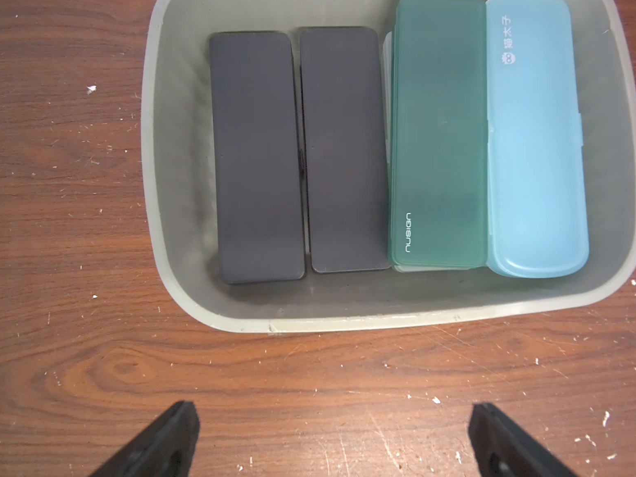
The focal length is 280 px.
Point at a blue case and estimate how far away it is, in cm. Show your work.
Pixel: (535, 133)
Endpoints: (488, 135), (583, 134)
Size in the image = √((583 − 488)² + (135 − 134)²) = 95 px
Real size ≈ 7.9 cm
Distance from the camera = focal length × real size ÷ size in the image = 280 × 7.9 ÷ 95 = 23.3 cm
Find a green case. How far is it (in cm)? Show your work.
Pixel: (437, 133)
Endpoints: (390, 132), (487, 132)
Size in the image = 487 − 390 = 97 px
Real size ≈ 7.6 cm
Distance from the camera = focal length × real size ÷ size in the image = 280 × 7.6 ÷ 97 = 21.9 cm
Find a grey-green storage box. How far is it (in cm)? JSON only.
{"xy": [177, 282], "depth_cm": 18.5}
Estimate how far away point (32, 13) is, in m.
0.265
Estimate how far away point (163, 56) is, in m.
0.197
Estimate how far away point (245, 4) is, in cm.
22.1
